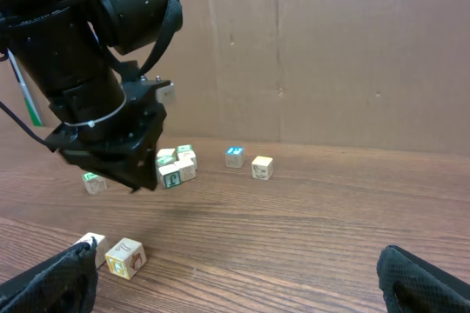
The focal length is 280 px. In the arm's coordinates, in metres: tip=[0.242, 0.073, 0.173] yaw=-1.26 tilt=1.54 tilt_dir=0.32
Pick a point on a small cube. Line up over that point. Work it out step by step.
Small cube: at (125, 256)
Going straight down, the gripper lands: below the picture
Offset right in the picture ≈ -0.145 m
Offset up in the picture ≈ 0.161 m
Picture right, in the arm's axes = (cos(yaw), sin(yaw)) = (cos(-1.26), sin(-1.26)) = (0.306, -0.952)
Picture up, in the arm's axes = (-sin(yaw), cos(yaw)) = (0.952, 0.306)
Move = offset right × picture right + offset up × picture up = -0.145 × (0.306, -0.952) + 0.161 × (0.952, 0.306) = (0.109, 0.187) m
New position = tip + move = (0.242, 0.073) + (0.109, 0.187) = (0.351, 0.260) m
Length of the move = √(0.109² + 0.187²) = 0.216 m
Lined up before the move (within 0.02 m)? 0.216 ≥ 0.02, so no
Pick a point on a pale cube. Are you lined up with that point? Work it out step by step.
Pale cube: at (104, 246)
Going straight down, the gripper lands: below the picture
Offset right in the picture ≈ -0.187 m
Offset up in the picture ≈ 0.190 m
Picture right, in the arm's axes = (cos(yaw), sin(yaw)) = (cos(-1.26), sin(-1.26)) = (0.306, -0.952)
Picture up, in the arm's axes = (-sin(yaw), cos(yaw)) = (0.952, 0.306)
Move = offset right × picture right + offset up × picture up = -0.187 × (0.306, -0.952) + 0.190 × (0.952, 0.306) = (0.124, 0.236) m
New position = tip + move = (0.242, 0.073) + (0.124, 0.236) = (0.366, 0.309) m
Length of the move = √(0.124² + 0.236²) = 0.267 m
Lined up (within 0.02 m)? 0.267 ≥ 0.02, so no
